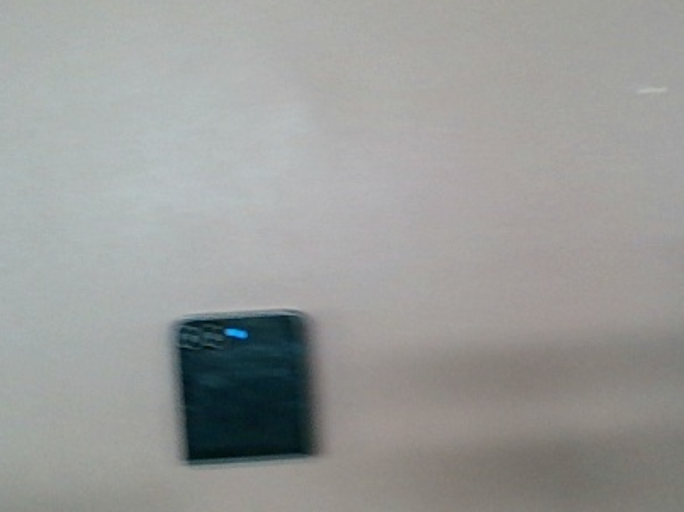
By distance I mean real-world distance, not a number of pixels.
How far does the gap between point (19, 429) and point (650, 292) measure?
1.197ft

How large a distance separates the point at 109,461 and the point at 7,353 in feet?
0.272

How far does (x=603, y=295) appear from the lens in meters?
0.354

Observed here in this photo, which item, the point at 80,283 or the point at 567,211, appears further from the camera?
the point at 80,283

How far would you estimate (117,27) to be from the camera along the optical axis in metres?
0.379

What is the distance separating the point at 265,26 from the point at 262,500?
265 mm

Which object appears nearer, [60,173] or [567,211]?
[567,211]

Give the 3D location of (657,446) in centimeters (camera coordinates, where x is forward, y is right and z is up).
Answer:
(35.1, 18.1, -10.9)

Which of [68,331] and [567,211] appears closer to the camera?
[567,211]

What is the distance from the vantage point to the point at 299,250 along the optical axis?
37.1 cm

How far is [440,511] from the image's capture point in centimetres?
36.4

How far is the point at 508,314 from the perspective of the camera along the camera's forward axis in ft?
1.179

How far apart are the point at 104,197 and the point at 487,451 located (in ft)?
0.842

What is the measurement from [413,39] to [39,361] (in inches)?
10.79

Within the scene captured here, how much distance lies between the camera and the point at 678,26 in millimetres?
349

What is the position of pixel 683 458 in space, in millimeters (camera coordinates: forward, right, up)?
(350, 196, -117)

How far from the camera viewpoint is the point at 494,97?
14.14 inches

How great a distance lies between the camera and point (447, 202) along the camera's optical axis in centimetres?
36.2

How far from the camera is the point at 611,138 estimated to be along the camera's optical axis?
0.353m

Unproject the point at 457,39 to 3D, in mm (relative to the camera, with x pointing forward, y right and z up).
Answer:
(361, 64, 118)

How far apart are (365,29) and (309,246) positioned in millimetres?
122
